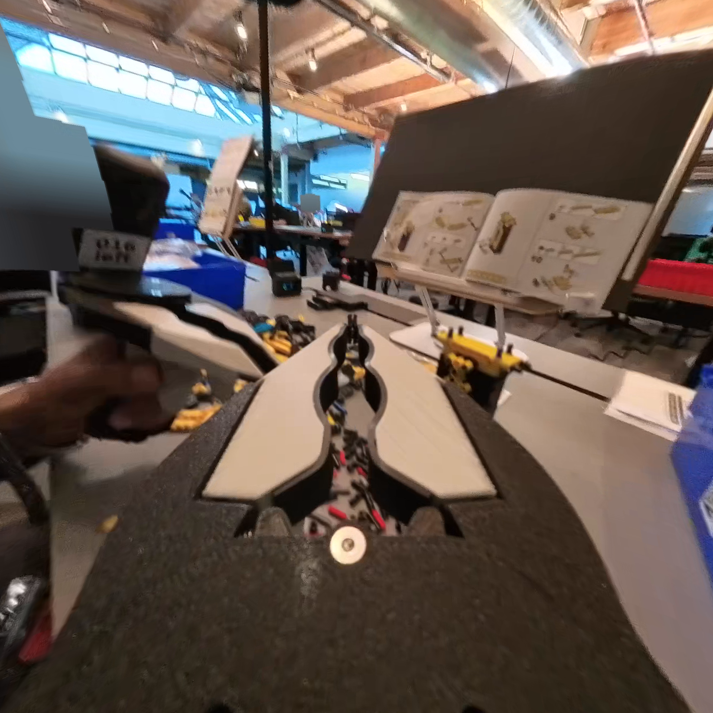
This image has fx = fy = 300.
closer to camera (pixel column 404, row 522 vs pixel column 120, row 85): Pixel column 404, row 522.
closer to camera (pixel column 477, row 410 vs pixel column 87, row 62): Pixel column 477, row 410.
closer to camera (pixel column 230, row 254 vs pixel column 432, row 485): Pixel column 432, row 485.
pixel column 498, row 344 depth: 20.9 inches.
